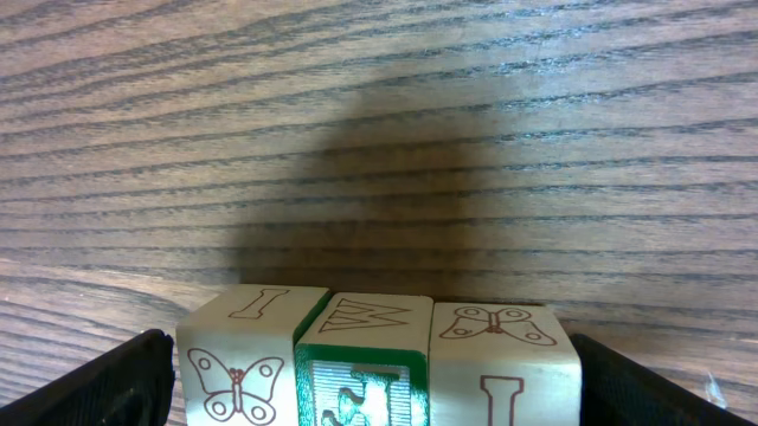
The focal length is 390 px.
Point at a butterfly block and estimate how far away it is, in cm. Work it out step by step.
Location: (503, 359)
Edge pixels: (430, 364), (579, 364)
Span in the image = 579 - 430 = 149 px
Actual span ≈ 2.8 cm
Depth = focal length * actual span / span in the image = 390 * 2.8 / 149 = 7.3 cm
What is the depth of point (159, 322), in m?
0.13
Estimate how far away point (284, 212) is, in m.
0.11
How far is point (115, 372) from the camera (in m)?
0.07
